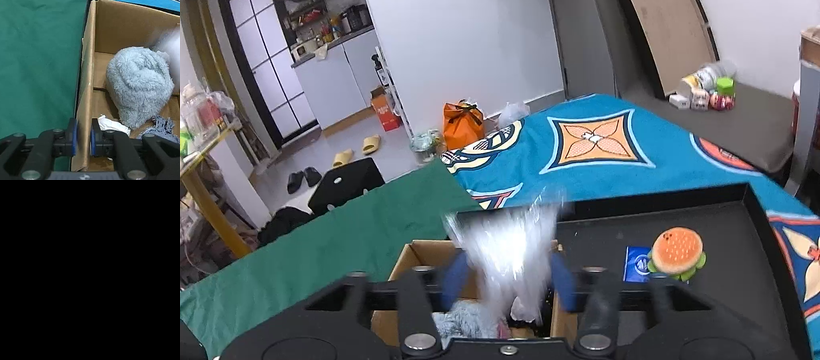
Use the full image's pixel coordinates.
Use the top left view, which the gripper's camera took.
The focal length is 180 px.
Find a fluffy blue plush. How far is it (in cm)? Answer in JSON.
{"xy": [139, 83], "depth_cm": 17.6}
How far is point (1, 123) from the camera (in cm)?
21.9
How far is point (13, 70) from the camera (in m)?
0.27
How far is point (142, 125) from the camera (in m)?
0.21
